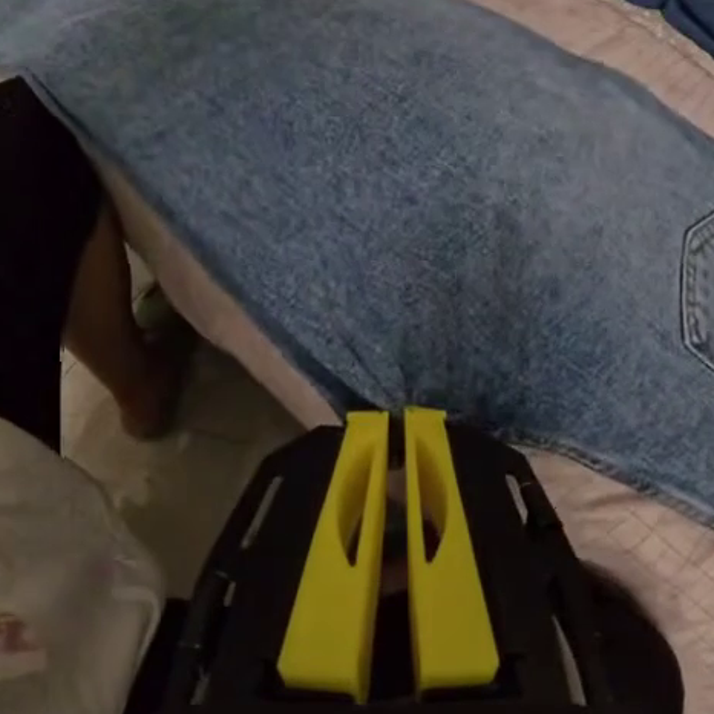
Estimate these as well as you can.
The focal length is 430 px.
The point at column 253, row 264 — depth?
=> Depth: 25.9 cm.
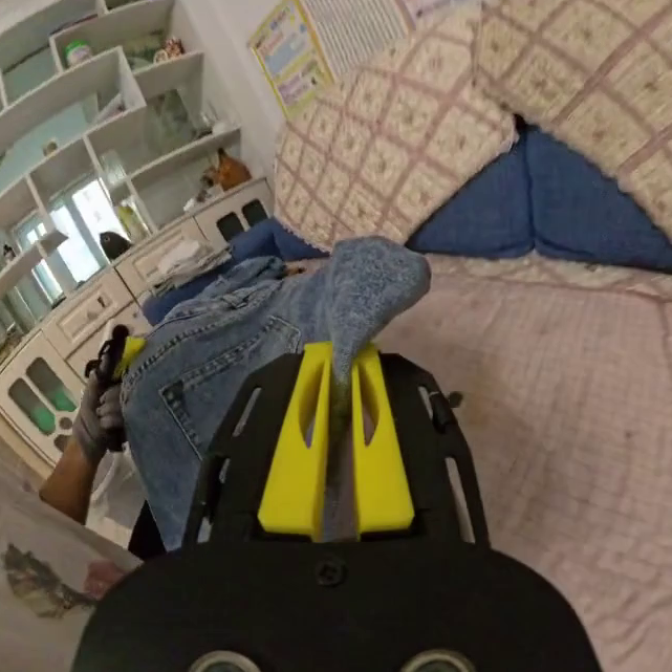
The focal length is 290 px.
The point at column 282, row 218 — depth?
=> Depth: 119.0 cm.
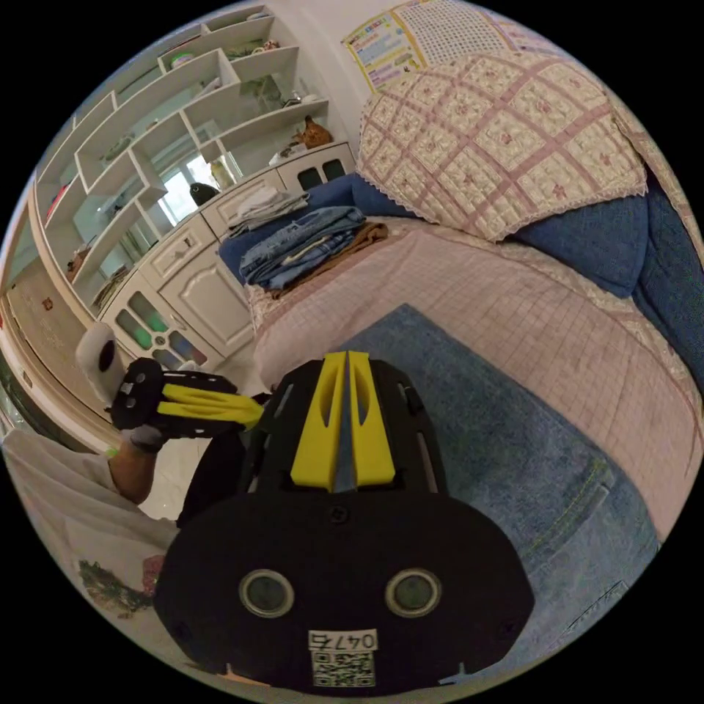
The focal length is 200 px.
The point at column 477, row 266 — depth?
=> Depth: 37.2 cm.
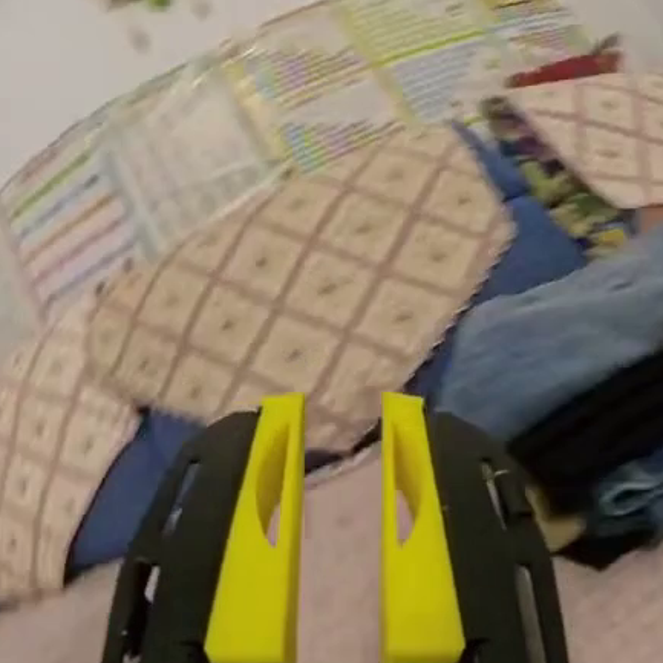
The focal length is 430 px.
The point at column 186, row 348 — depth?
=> Depth: 93.2 cm.
